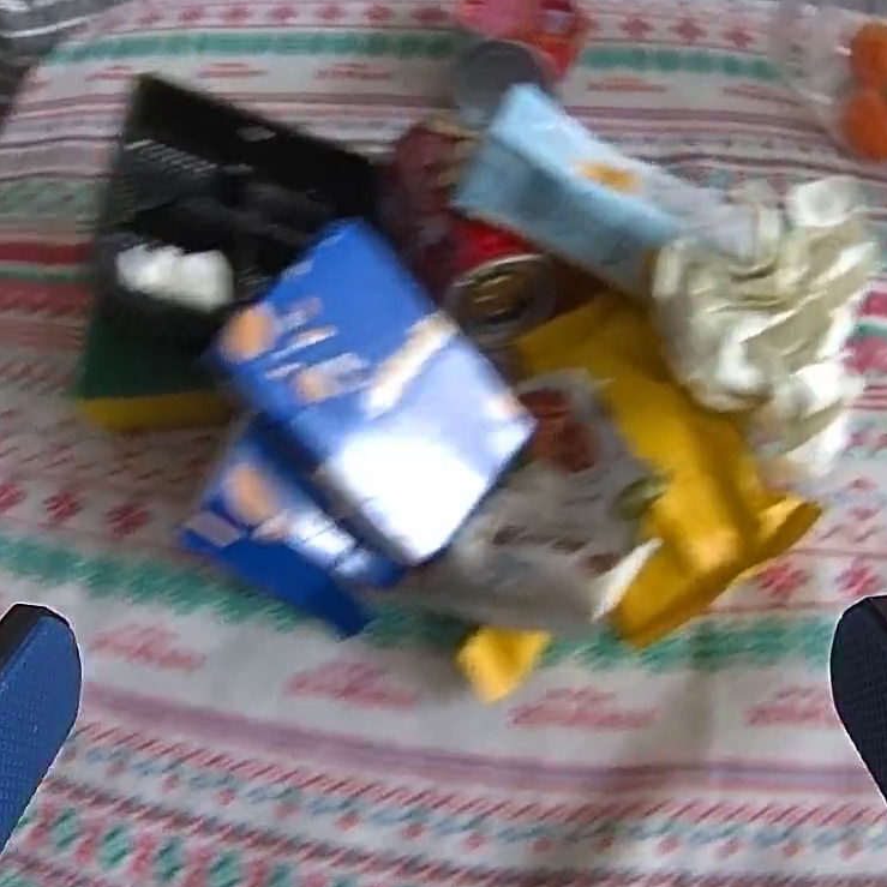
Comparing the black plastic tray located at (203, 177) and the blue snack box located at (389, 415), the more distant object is the black plastic tray.
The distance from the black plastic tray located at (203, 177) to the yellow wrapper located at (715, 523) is 23.1 cm.
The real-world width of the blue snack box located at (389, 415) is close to 9.0 cm.
